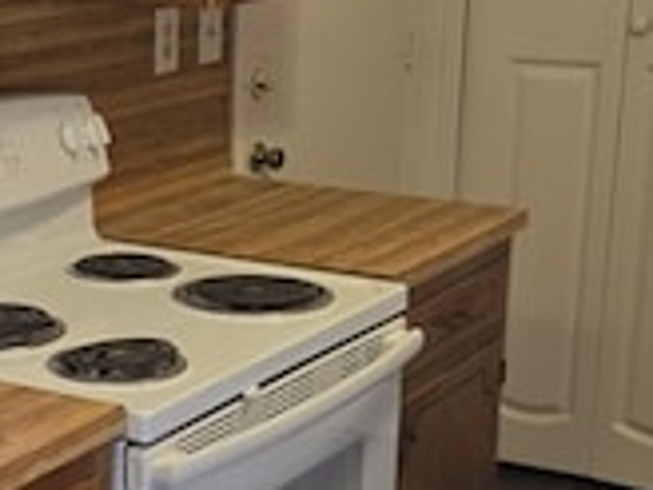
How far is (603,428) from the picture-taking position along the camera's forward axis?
3892mm

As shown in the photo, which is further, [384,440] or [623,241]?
[623,241]

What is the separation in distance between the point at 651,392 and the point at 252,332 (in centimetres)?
180

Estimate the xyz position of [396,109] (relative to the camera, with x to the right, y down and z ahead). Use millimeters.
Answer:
(142, -291, 3843)

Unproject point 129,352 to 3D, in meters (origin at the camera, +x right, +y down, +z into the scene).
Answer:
(-0.23, 0.13, 2.07)

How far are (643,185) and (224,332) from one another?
5.65 ft

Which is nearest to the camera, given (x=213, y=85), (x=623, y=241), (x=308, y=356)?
(x=308, y=356)

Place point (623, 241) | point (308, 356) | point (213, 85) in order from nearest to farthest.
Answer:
point (308, 356) < point (213, 85) < point (623, 241)

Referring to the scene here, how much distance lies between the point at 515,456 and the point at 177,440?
7.14ft

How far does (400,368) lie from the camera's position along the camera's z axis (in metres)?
2.39

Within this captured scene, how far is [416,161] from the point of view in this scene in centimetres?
389

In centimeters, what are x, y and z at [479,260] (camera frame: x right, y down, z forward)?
(23, 3, 282)

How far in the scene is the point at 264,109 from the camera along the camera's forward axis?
10.8 feet

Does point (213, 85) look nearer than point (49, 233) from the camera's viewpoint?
No

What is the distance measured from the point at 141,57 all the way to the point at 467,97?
1131 millimetres

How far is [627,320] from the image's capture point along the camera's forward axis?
380 centimetres

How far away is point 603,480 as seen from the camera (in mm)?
3929

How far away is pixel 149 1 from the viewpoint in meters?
2.60

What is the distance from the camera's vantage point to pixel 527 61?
3.77 m

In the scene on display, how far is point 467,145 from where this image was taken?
12.7 feet

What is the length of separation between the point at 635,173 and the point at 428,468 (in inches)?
47.5

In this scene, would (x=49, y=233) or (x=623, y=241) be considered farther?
(x=623, y=241)

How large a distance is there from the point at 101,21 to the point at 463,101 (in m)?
1.26
